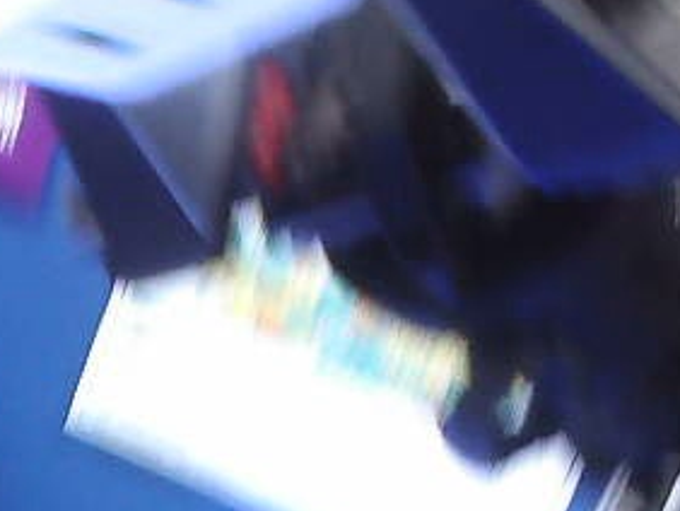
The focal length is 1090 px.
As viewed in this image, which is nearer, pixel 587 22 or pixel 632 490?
pixel 587 22

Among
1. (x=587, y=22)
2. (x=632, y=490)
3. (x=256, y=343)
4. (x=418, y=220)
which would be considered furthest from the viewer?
(x=256, y=343)

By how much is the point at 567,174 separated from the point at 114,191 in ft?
0.227

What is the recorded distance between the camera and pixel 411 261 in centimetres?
18.2

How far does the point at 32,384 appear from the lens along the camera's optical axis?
1.859 feet

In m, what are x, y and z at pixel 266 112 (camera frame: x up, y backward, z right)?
(0.024, -0.184, -0.012)

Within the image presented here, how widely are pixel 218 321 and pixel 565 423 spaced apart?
35.4cm

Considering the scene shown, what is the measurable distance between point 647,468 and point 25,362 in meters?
0.414

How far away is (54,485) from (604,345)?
0.451m

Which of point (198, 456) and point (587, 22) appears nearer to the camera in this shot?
point (587, 22)

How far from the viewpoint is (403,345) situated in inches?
21.12

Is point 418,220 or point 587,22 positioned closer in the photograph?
point 587,22

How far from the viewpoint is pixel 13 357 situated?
0.565 m

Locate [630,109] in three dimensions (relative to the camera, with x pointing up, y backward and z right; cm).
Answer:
(1.6, -13.0, 3.3)

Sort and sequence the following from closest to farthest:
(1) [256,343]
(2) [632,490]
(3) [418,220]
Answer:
(3) [418,220] < (2) [632,490] < (1) [256,343]

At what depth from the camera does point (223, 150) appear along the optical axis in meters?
0.177

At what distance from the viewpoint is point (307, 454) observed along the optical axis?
55.5cm

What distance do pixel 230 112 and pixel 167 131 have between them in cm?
1.7

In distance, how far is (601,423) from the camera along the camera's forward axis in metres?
0.207

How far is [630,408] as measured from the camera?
203 millimetres

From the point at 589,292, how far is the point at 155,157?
0.241 feet

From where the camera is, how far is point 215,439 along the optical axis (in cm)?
56.0

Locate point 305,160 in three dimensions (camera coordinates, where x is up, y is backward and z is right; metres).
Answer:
(0.016, -0.186, -0.006)
